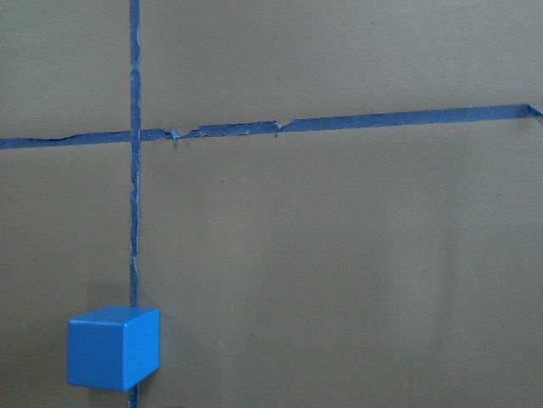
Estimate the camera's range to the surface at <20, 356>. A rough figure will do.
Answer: I'd say 36 cm.
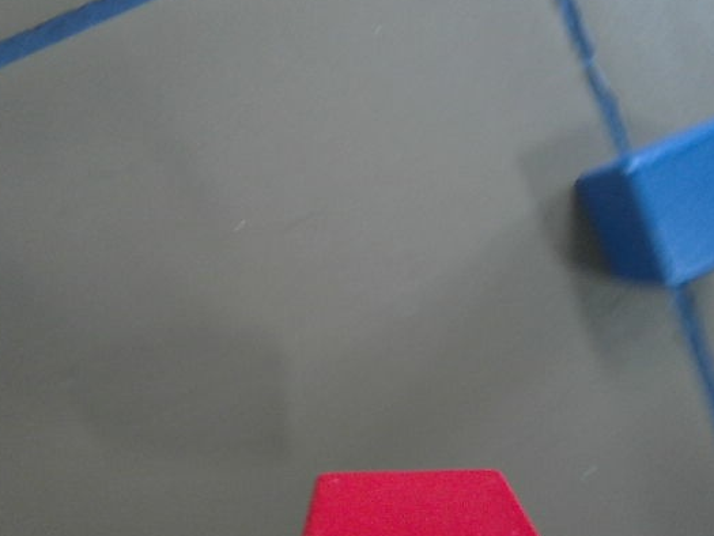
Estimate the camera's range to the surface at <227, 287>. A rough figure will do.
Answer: I'd say 27 cm.
